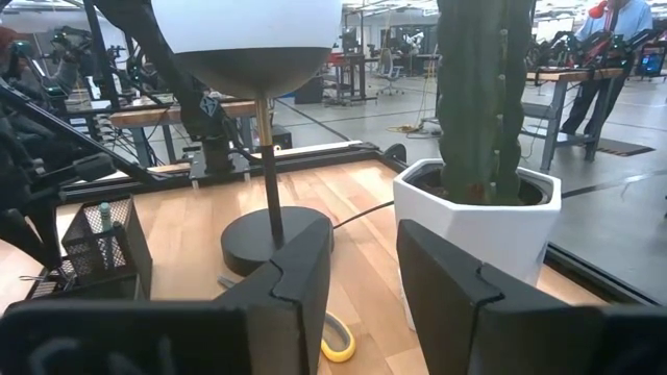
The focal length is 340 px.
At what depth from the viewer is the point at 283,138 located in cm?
270.9

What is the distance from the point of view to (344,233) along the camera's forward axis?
0.51 meters

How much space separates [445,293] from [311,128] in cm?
412.6

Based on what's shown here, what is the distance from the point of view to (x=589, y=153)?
11.469 ft

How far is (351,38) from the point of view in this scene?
503.7 cm

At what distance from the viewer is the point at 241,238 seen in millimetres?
450

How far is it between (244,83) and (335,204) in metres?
0.32

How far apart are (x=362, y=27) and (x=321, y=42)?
518.1cm

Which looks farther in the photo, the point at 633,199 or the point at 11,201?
the point at 633,199

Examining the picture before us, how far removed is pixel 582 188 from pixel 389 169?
110.12 inches

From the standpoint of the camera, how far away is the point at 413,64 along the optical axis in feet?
16.99

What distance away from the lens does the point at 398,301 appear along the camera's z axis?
361 millimetres

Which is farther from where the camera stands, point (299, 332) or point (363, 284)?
point (363, 284)

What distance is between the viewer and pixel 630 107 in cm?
474.7

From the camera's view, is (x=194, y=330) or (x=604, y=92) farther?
(x=604, y=92)

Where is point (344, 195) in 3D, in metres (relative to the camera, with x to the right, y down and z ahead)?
(0.022, 0.015, 0.644)

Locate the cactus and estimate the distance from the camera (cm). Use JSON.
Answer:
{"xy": [490, 99], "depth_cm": 25.6}

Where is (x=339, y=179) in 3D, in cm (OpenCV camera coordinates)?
(1.4, -1.6, 72.6)
